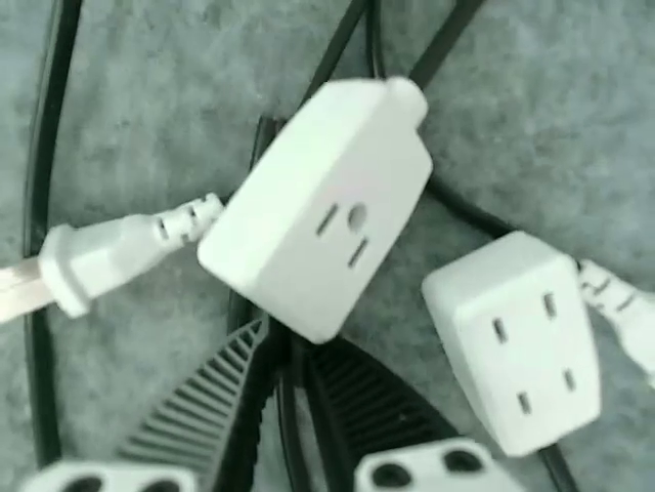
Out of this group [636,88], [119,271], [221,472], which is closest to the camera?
[221,472]

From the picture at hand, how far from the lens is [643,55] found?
121mm

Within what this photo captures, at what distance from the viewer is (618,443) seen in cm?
13.4

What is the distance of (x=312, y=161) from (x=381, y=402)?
49 mm

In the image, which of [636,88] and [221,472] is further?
[636,88]

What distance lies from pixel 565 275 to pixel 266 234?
0.214 feet

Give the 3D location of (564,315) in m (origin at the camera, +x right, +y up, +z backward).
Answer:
(0.053, -0.015, -0.103)

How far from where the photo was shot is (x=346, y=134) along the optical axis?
0.088 meters

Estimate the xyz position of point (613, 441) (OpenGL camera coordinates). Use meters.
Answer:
(0.083, -0.056, -0.133)

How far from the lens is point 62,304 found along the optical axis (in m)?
0.094

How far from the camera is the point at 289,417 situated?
0.389 feet

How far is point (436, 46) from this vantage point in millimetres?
114

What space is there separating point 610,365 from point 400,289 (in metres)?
0.065

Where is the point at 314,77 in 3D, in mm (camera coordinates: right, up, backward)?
(-3, 41, -113)

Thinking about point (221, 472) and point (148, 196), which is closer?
point (221, 472)

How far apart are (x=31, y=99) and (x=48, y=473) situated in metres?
0.083

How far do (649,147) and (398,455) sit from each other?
0.358ft

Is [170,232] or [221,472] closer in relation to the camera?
[221,472]

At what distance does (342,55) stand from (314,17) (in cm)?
1.1

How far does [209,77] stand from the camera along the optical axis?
0.366 ft

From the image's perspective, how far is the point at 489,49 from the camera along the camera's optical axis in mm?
117

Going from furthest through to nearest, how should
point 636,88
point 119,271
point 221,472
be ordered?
point 636,88 > point 119,271 > point 221,472

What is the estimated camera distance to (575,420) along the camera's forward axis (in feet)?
0.358
